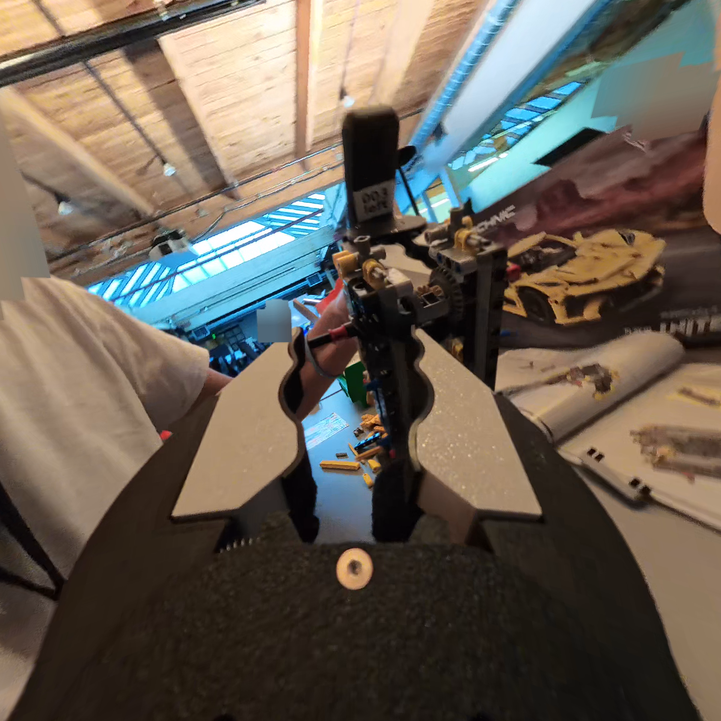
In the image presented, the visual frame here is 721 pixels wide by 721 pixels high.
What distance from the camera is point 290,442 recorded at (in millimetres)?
77

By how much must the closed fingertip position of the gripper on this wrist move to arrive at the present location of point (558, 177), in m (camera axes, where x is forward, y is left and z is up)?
(0.253, -0.267, 0.231)

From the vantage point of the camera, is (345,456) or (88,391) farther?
(345,456)

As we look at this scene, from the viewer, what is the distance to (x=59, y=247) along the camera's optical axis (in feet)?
13.444

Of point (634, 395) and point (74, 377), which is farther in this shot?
point (634, 395)

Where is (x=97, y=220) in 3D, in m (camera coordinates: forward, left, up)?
(4.091, 3.558, 1.897)

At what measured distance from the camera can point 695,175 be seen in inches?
11.91

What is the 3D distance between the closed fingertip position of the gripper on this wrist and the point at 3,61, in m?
3.196

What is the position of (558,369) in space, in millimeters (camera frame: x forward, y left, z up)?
(429, -281, -13)

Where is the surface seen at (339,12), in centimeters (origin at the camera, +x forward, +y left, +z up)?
(296.4, 20.8, 340.9)

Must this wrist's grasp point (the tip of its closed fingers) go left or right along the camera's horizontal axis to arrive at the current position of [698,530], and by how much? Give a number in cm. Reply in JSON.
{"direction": "right", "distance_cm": 21.1}

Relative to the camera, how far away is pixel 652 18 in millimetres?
2731

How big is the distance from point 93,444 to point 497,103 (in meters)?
5.645

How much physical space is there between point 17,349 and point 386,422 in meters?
0.323

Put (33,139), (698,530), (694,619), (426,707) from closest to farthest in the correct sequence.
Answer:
(426,707), (694,619), (698,530), (33,139)

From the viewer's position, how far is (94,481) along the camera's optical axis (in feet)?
0.871

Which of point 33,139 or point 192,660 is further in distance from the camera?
point 33,139

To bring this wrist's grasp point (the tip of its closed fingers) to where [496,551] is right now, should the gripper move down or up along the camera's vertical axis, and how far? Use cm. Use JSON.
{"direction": "down", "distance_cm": 5.0}

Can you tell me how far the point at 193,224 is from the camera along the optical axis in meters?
4.721

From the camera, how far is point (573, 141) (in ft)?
4.973

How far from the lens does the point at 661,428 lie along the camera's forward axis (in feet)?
0.876

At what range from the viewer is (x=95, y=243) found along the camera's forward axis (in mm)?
4090

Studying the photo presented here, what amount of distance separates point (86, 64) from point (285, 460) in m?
3.876

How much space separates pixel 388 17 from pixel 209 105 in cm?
217.1

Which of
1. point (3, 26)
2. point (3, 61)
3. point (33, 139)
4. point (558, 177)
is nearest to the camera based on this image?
point (558, 177)

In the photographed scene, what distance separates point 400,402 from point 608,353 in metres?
0.325

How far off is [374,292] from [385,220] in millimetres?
185
